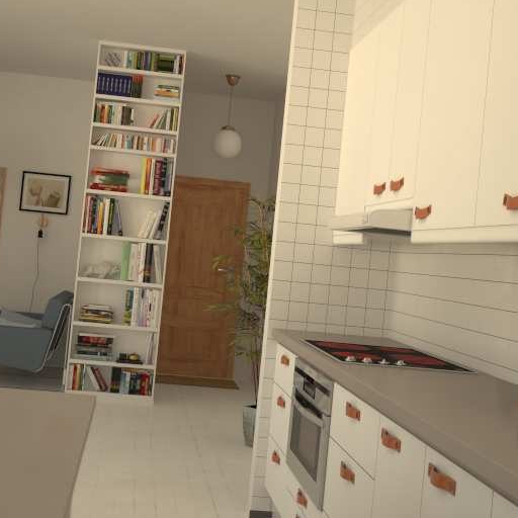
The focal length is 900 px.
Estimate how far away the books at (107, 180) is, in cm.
736.7
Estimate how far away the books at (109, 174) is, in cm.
738.1
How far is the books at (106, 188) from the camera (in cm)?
735.7
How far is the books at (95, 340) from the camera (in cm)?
732.7
